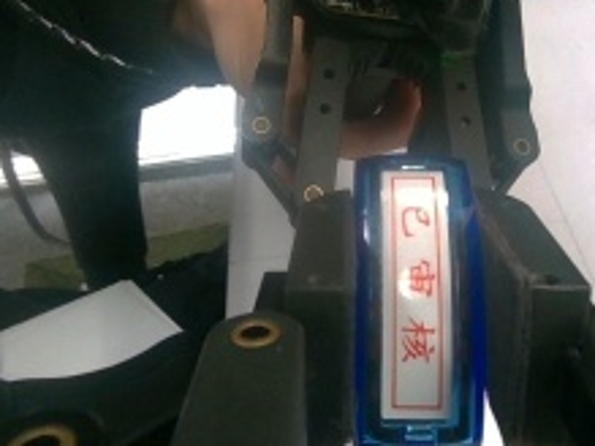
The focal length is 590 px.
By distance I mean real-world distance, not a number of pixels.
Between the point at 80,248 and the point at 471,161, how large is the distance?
1.457 ft

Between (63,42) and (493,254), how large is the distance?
267 millimetres

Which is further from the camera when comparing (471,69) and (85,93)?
(85,93)

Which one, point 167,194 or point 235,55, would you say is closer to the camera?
point 235,55

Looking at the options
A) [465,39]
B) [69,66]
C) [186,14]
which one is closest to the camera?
[465,39]

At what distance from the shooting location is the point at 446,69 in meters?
0.16

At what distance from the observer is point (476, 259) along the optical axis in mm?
86

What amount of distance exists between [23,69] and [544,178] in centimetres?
30.1

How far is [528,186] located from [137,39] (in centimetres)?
23.9

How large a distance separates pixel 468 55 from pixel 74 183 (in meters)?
0.38

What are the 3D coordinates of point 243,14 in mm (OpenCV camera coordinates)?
(-19, -75, 215)

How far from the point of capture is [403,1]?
15.3 cm

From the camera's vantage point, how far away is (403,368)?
0.268ft

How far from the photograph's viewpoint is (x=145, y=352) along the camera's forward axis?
35.9 cm

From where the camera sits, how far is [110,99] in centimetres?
32.1

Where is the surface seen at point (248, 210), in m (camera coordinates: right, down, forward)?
(-0.030, -0.008, 0.375)

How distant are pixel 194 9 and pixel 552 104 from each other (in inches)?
10.70

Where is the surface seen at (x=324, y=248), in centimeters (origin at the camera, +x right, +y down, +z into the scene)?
(0.4, 0.4, 8.6)

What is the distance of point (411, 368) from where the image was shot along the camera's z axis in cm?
8.2

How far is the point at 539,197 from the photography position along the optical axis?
13.73 inches

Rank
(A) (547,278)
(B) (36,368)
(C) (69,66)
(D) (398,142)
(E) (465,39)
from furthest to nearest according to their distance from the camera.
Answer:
(B) (36,368) > (C) (69,66) > (D) (398,142) > (E) (465,39) > (A) (547,278)

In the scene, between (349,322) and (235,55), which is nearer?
(349,322)

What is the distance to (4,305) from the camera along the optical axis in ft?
1.28
